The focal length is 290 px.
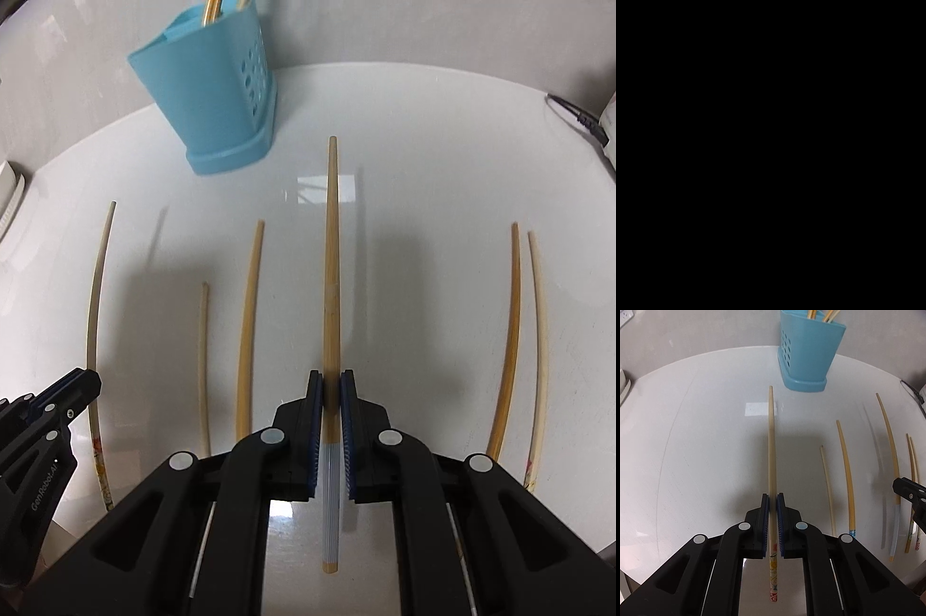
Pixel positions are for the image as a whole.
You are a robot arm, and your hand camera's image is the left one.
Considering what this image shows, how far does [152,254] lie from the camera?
0.213m

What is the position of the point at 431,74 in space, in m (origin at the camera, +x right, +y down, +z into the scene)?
(0.141, -0.284, 0.244)

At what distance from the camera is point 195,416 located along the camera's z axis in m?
0.169

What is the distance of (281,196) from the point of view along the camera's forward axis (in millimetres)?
210

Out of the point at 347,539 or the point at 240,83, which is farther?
the point at 240,83

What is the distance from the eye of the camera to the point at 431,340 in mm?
161

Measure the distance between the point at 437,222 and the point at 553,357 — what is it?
0.417ft

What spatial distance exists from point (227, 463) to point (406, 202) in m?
0.195

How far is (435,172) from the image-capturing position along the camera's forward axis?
0.198 m

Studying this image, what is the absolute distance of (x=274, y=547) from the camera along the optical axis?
13.7cm

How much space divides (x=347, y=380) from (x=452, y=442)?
0.286 ft

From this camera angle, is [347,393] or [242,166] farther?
[242,166]

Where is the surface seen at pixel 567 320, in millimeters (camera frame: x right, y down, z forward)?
(184, 9, 147)

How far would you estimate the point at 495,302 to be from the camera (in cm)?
16.1

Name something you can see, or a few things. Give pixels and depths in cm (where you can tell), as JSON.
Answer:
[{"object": "darker bamboo chopstick", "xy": [333, 247]}, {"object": "blue utensil holder", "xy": [218, 90], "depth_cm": 15.3}]

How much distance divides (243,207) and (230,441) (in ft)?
0.545

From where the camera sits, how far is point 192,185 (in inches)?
9.07

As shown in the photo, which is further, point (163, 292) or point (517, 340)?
point (163, 292)
